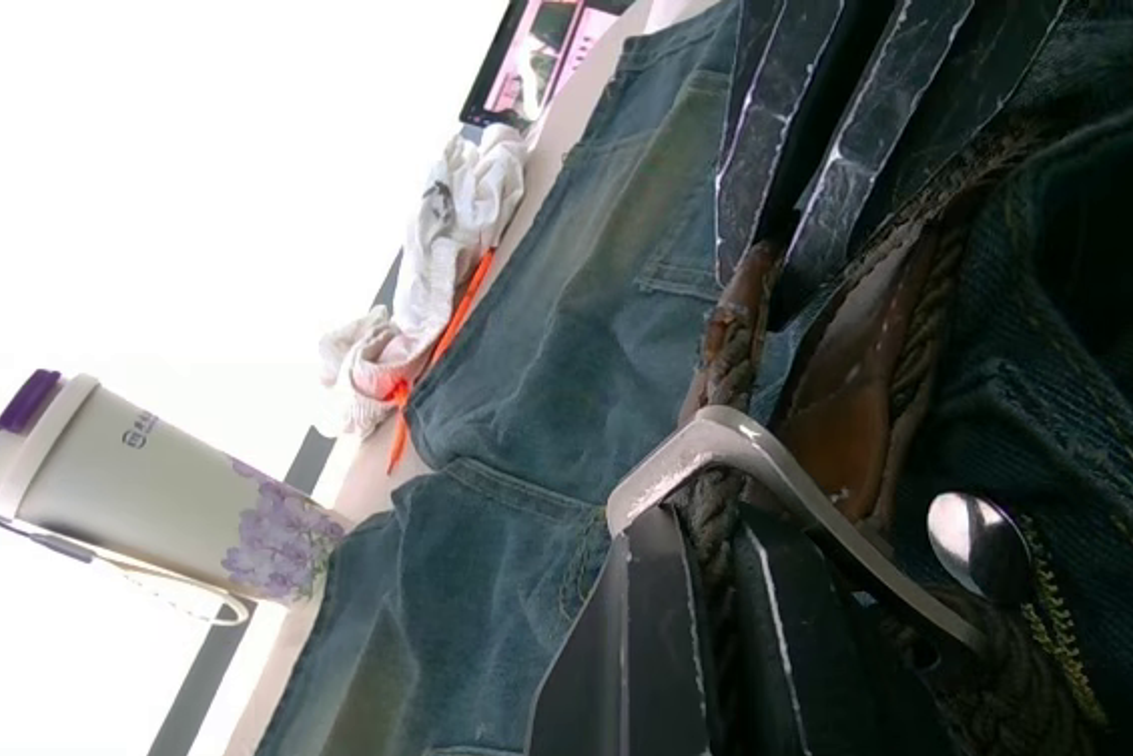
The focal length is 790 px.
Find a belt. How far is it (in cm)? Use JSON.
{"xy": [865, 382], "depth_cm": 10.3}
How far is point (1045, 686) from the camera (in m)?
0.092
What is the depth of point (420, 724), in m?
0.268
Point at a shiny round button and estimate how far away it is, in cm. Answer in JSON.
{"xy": [979, 546], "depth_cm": 10.3}
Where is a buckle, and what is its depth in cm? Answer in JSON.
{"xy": [773, 476], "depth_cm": 8.9}
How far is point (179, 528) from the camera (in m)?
0.425
